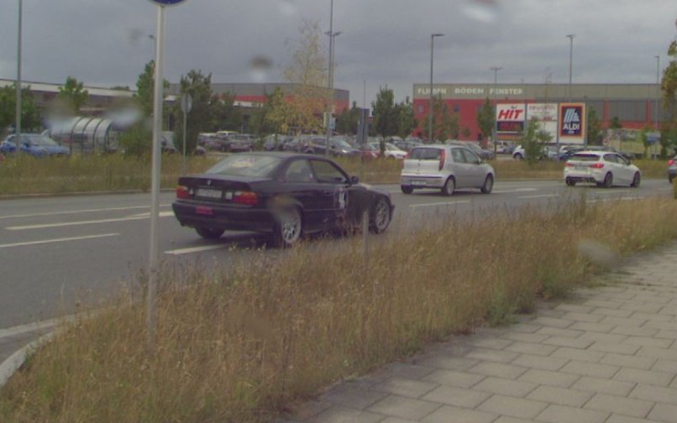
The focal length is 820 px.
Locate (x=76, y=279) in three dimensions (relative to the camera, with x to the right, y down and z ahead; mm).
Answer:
(-2856, 694, 9130)

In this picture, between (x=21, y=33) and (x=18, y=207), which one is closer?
(x=18, y=207)

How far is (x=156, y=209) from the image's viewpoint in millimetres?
17043

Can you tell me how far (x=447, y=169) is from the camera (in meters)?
23.9

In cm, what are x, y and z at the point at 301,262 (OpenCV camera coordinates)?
(-41, 52, 915)

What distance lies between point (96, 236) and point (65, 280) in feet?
12.2

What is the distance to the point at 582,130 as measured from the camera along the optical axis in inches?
2296

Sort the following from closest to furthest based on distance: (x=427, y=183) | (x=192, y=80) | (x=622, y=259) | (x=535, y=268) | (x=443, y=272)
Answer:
1. (x=535, y=268)
2. (x=443, y=272)
3. (x=622, y=259)
4. (x=427, y=183)
5. (x=192, y=80)

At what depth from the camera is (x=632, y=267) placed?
34.7ft

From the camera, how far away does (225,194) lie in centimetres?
1137

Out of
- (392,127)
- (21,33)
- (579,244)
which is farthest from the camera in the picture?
(392,127)

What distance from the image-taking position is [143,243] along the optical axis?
1183 cm

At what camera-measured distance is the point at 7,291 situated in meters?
8.32

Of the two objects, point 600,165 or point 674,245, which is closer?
point 674,245

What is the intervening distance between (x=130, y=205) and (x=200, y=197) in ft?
22.1

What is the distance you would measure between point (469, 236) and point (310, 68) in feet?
98.7

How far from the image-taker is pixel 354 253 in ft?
33.1

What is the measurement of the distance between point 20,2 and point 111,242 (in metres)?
26.4

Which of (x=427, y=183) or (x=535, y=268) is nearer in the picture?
(x=535, y=268)

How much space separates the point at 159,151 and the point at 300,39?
10.4 m

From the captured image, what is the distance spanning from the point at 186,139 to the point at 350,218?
3218 cm

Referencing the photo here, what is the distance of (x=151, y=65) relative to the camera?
188 feet

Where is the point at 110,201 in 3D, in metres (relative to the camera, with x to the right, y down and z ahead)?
(-5.27, -0.24, 19.15)
